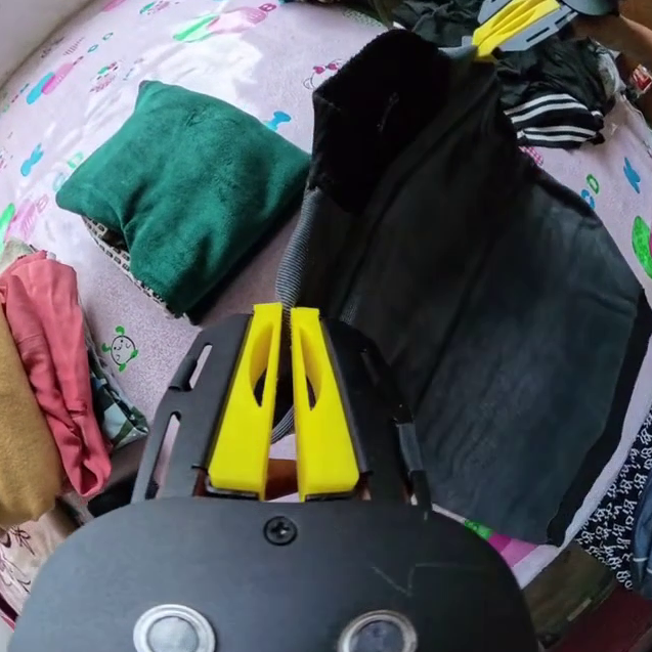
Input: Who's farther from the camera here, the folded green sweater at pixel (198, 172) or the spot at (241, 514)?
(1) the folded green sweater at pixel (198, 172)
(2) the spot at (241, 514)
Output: 1
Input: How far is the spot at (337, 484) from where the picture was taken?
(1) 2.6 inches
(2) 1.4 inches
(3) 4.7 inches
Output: 1
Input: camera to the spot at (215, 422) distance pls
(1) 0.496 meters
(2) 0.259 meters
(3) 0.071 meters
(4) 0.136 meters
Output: 3
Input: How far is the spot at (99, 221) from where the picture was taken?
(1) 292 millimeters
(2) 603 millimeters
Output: 1
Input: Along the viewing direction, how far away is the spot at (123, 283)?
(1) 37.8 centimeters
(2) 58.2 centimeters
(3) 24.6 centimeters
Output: 1
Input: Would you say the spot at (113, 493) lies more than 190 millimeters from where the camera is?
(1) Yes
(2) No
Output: 1
